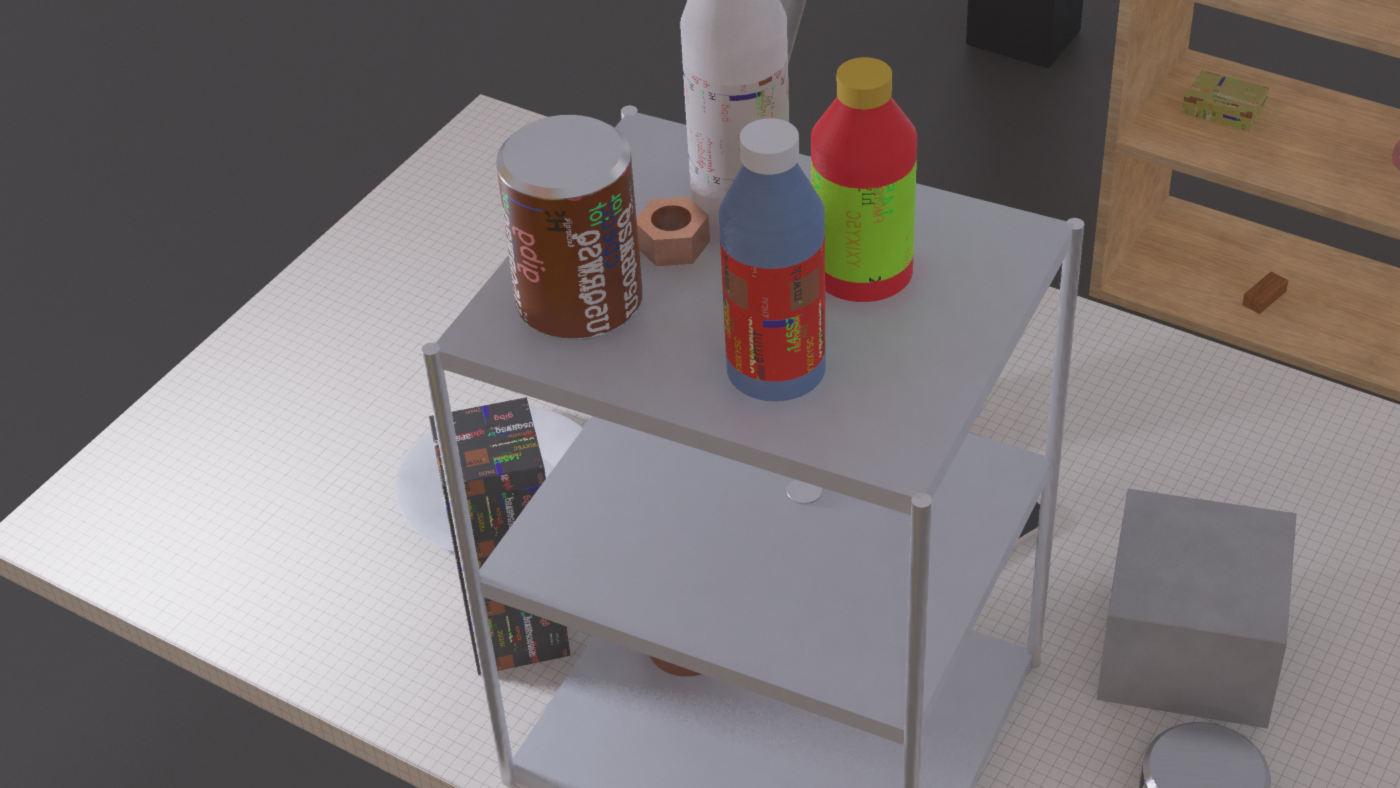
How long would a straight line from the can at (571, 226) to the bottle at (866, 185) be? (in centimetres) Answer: 16 cm
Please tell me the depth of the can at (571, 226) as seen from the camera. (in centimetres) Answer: 115 cm from the camera.
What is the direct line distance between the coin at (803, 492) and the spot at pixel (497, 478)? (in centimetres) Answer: Approximately 21 cm.
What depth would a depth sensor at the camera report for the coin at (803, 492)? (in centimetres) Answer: It's 139 cm away.
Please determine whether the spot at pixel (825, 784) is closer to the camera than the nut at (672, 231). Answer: No.
